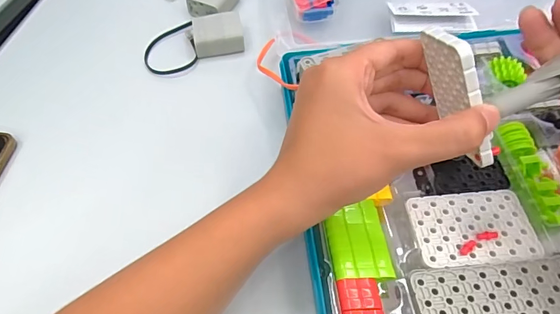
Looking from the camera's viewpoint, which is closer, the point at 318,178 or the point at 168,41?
the point at 318,178

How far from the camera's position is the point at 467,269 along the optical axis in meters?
0.26

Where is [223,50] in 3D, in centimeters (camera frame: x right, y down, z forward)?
(-5.8, -10.9, 39.9)

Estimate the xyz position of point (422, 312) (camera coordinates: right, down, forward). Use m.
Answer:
(0.083, 0.092, 0.245)

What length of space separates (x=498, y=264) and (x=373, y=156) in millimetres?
122

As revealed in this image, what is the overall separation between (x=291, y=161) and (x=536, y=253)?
174 millimetres

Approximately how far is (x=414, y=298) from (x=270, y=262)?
4.08 inches

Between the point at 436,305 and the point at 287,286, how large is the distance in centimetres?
9.8

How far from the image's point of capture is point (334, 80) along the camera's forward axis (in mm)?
220

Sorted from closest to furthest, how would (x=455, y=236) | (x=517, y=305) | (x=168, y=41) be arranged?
(x=517, y=305) → (x=455, y=236) → (x=168, y=41)

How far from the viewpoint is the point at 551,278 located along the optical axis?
0.26m

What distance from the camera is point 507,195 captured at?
296 millimetres

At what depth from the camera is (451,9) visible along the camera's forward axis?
15.58 inches

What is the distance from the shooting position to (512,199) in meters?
0.29

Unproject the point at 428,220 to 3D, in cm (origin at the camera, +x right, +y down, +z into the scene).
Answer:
(10.0, 4.3, 28.5)

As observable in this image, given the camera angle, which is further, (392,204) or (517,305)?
(392,204)

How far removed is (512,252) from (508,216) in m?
0.03

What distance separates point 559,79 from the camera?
21.5 cm

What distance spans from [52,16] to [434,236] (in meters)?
0.46

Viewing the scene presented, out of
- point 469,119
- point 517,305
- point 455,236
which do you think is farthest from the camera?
point 455,236

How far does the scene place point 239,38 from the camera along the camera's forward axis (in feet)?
1.30

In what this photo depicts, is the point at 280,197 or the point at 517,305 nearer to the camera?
the point at 280,197

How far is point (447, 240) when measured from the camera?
0.28 metres
